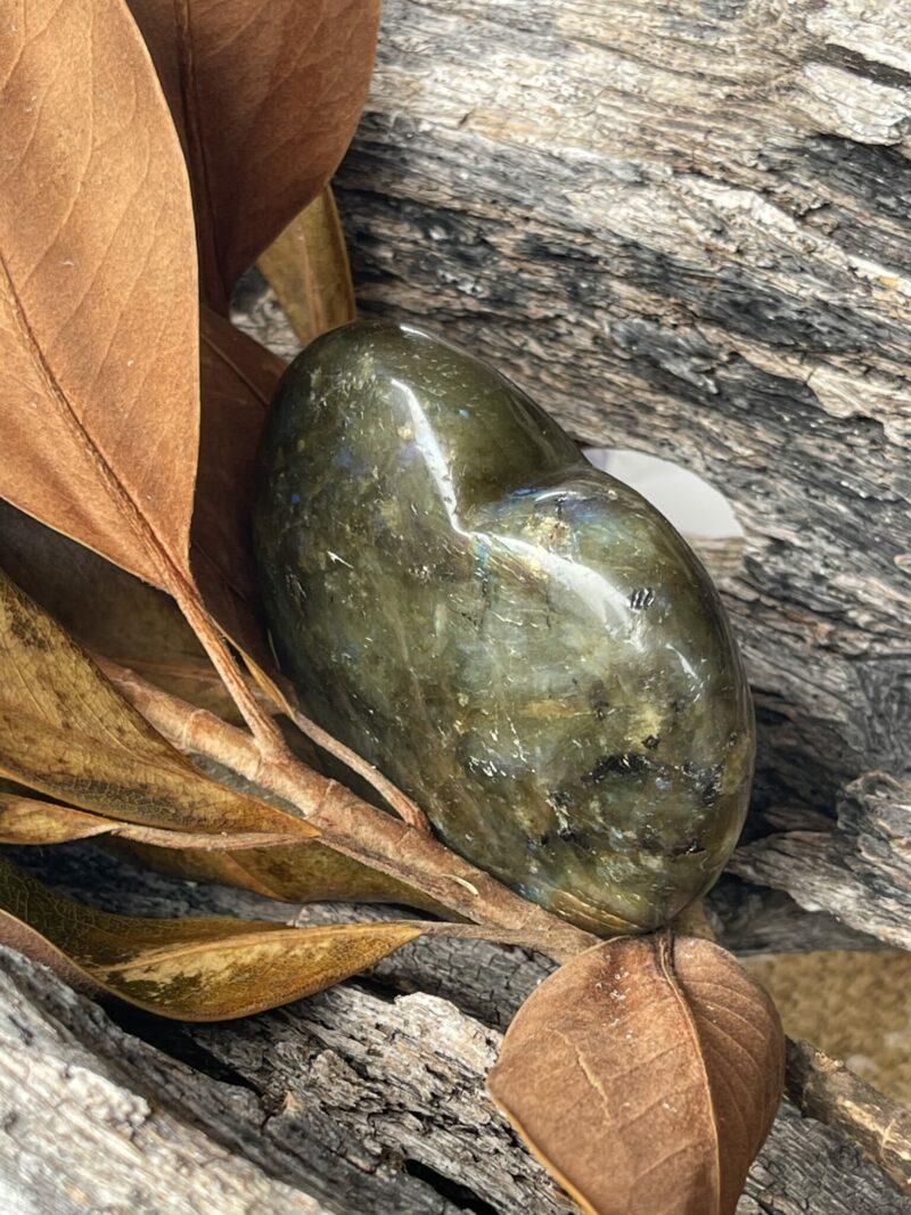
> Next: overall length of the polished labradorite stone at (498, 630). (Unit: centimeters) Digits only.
6.9
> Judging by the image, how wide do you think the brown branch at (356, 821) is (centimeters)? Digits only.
0.6
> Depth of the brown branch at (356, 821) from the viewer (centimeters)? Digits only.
22.7
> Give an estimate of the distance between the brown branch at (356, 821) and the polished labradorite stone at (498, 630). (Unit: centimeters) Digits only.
3.0
